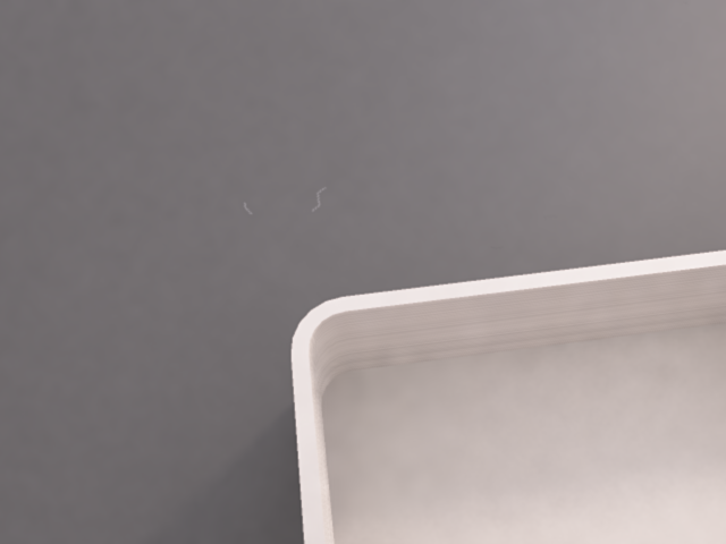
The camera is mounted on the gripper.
the tray located at column 582, row 406-to-spot at pixel column 145, row 33 depth gap:
10.7 cm.
camera-to-spot at pixel column 154, row 421 distance:
19.8 cm.
the spot at pixel column 691, row 481 depth estimate:
18.1 cm.
range to the spot at pixel column 606, row 7:
30.4 cm.
farther one between the spot at pixel column 210, row 58 and the spot at pixel column 112, row 236:
The spot at pixel column 210, row 58.
the spot at pixel column 118, row 119 camera range:
27.1 cm.
